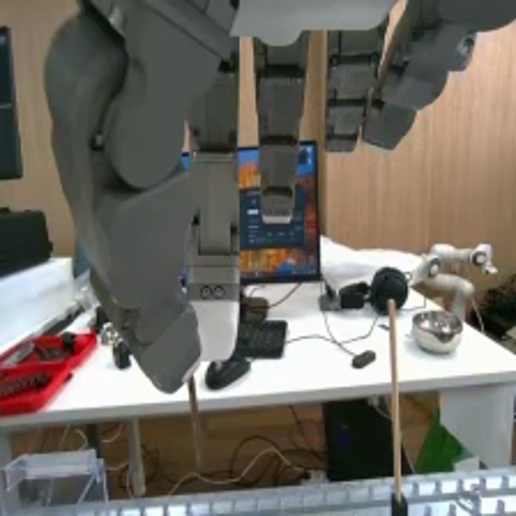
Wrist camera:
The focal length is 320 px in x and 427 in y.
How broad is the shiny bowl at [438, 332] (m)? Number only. 0.105
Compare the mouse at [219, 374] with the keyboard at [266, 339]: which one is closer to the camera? mouse
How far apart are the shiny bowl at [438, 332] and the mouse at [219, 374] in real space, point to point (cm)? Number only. 50.0
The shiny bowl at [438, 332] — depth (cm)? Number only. 72.0
